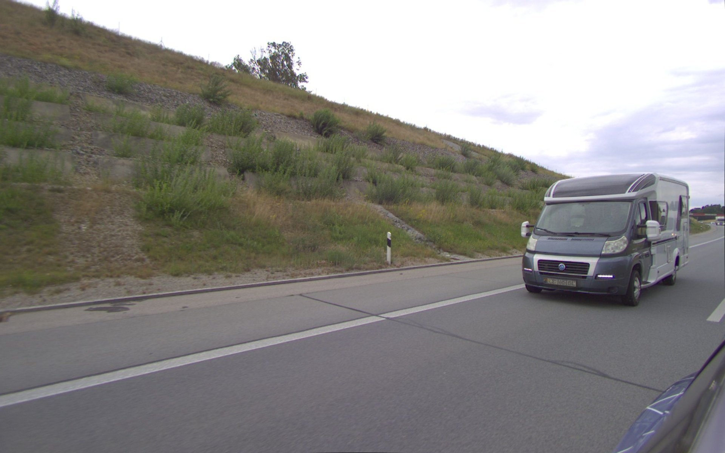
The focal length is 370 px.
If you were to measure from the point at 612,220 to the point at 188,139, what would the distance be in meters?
18.5

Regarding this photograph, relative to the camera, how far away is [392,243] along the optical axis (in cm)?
1496

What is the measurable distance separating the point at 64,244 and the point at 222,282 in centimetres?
390

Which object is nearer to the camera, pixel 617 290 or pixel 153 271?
pixel 617 290

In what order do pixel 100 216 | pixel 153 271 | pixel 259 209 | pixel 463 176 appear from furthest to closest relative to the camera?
pixel 463 176
pixel 259 209
pixel 100 216
pixel 153 271

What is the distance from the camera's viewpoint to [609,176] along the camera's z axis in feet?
28.4

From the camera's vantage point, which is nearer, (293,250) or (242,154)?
(293,250)

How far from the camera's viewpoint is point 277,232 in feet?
42.1

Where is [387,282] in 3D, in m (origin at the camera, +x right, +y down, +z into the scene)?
(0.78, 1.49, 9.62)

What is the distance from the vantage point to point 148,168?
1548cm

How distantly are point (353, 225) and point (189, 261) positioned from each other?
7.18 meters

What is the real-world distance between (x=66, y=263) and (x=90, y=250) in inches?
27.3

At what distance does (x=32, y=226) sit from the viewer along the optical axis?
29.6 ft

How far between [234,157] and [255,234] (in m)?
7.35

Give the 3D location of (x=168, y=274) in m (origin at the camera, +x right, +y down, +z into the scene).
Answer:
(-4.52, 1.21, 8.96)

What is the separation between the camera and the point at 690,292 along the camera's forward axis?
8167 millimetres

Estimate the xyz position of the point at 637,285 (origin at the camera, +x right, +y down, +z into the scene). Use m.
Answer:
(5.23, 1.14, 6.99)

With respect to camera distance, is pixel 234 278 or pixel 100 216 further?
pixel 100 216

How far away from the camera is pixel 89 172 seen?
14.1 m

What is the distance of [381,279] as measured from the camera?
10.1m

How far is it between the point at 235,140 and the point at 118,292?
15643 mm

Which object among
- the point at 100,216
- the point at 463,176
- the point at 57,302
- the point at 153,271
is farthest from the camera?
the point at 463,176

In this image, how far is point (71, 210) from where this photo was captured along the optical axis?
10151mm
